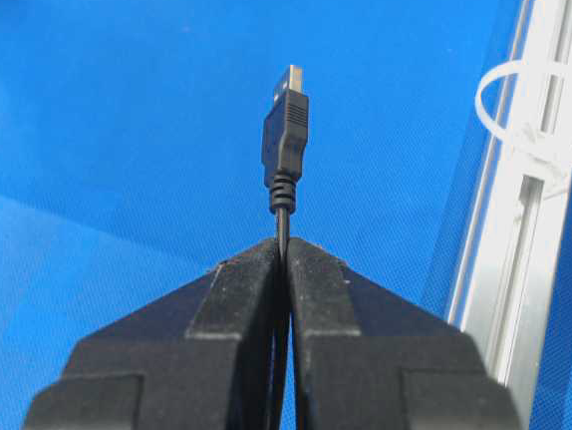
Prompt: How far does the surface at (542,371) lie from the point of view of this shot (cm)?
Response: Its depth is about 25 cm.

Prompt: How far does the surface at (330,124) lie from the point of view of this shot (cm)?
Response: Its depth is about 29 cm.

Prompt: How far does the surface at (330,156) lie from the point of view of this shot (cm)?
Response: Its depth is about 28 cm.

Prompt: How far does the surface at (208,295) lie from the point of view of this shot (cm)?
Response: Its depth is about 11 cm.

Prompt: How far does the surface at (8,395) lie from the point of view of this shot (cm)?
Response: Its depth is about 23 cm.

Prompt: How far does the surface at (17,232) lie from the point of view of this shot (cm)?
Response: Its depth is about 26 cm.

